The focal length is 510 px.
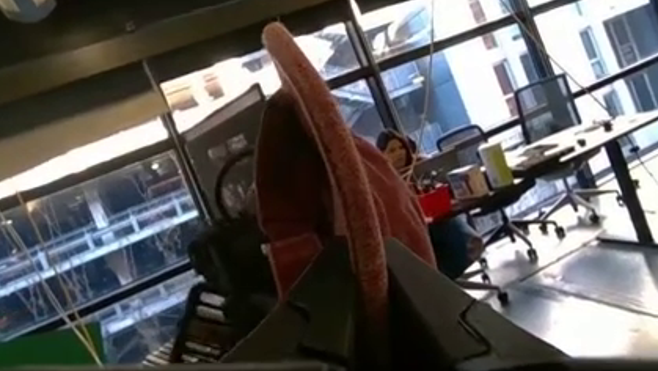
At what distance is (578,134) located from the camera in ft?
10.81

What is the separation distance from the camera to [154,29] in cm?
340.7

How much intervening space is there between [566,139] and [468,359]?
3.62m

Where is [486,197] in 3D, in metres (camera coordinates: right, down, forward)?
(0.856, 0.063, 2.788)

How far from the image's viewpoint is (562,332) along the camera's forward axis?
2.60 meters

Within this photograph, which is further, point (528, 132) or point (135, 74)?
point (528, 132)

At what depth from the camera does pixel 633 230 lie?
3396 mm

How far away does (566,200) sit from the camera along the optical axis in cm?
402.4

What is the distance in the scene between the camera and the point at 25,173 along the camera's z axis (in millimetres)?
3319

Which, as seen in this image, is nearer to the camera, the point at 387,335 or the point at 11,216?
the point at 387,335

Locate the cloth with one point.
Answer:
(311, 154)

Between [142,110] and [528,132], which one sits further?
[528,132]

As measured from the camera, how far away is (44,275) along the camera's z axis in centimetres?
337.8

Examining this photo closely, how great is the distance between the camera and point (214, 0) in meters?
3.50

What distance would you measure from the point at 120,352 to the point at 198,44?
2.21 m

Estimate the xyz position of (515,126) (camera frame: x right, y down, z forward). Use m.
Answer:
(1.543, -0.488, 4.205)

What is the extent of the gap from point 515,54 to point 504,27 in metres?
0.24

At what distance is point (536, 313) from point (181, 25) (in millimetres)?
2900
